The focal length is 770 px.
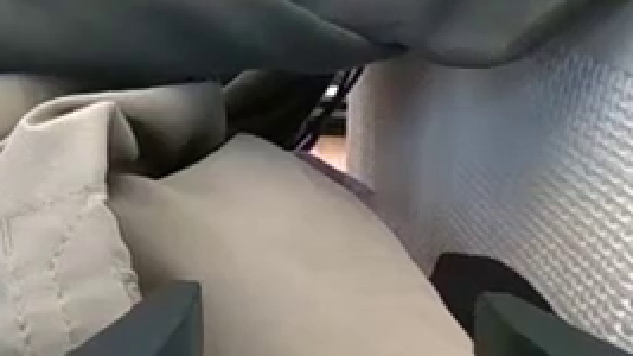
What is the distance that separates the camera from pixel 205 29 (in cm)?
15.6

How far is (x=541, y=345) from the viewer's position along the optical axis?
8.6cm

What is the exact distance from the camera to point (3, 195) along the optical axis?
0.124 metres

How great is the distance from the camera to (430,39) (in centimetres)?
17.9

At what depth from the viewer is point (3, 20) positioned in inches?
5.80

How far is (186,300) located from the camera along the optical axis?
0.098 meters

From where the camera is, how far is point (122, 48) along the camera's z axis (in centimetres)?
15.4
